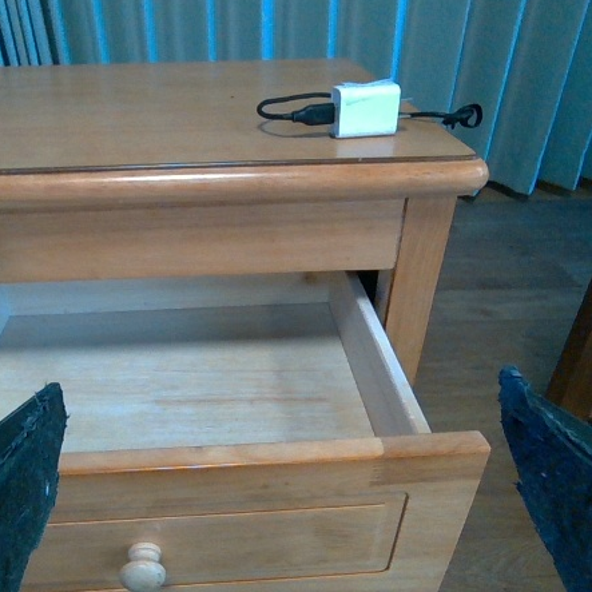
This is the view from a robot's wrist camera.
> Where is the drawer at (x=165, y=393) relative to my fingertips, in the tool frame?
0.065 m left; 0.245 m down; 0.270 m forward
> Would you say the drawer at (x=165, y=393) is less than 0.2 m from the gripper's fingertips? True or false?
false
